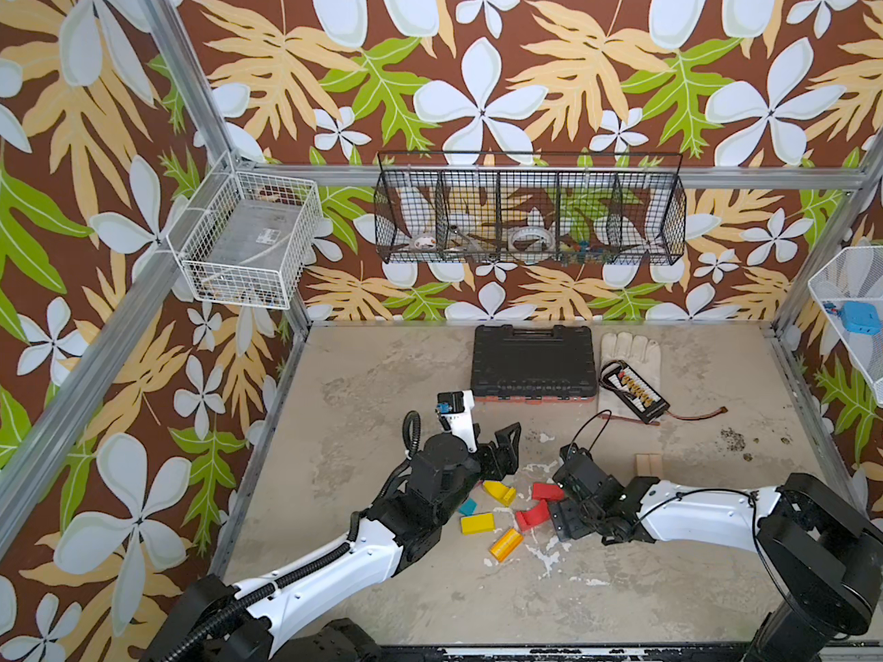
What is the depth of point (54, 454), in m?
0.553
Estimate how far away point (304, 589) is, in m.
0.482
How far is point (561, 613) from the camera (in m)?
0.821
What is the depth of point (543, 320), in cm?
127.0
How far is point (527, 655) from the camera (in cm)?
78.6
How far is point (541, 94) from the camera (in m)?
0.848
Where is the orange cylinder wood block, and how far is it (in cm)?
(504, 547), 87.5 cm
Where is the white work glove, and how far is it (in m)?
(643, 356), 1.149 m
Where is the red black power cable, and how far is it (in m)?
(723, 408), 1.071 m
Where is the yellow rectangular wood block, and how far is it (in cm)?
(484, 522), 90.8 cm
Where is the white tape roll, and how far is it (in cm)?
(521, 237), 100.3 cm
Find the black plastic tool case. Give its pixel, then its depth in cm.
(557, 362), 109.7 cm
